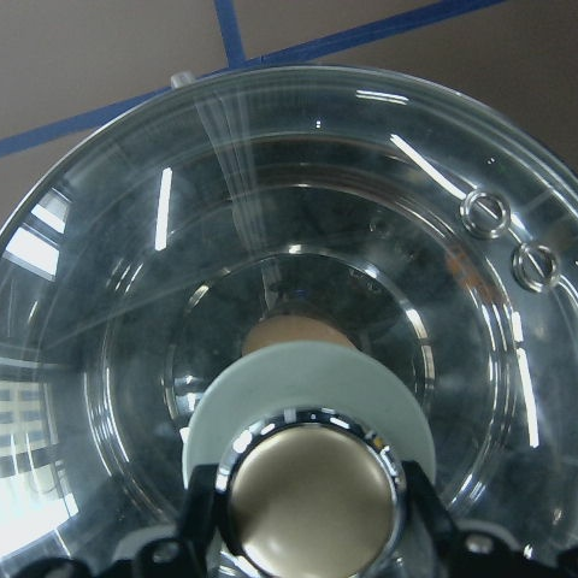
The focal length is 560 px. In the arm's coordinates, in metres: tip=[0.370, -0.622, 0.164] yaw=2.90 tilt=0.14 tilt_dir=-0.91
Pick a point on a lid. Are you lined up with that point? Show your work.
Lid: pixel (369, 204)
Going straight down, the gripper lands at: (305, 494)
Offset right in the image: about 0.025 m
Offset up in the image: about 0.094 m
Image right, in the arm's axes = (cos(yaw), sin(yaw)) = (cos(2.90), sin(2.90)) = (-0.971, 0.239)
Image up, in the arm's axes = (-sin(yaw), cos(yaw)) = (-0.239, -0.971)
Move = offset right * image right + offset up * image up = 0.025 * (-0.971, 0.239) + 0.094 * (-0.239, -0.971) = (-0.047, -0.085) m
New position = tip + move = (0.370, -0.622) + (-0.047, -0.085) = (0.323, -0.707) m
Length of the move = sqrt((-0.047)^2 + (-0.085)^2) = 0.097 m
Lined up (within 0.02 m)? 0.097 >= 0.02, so no
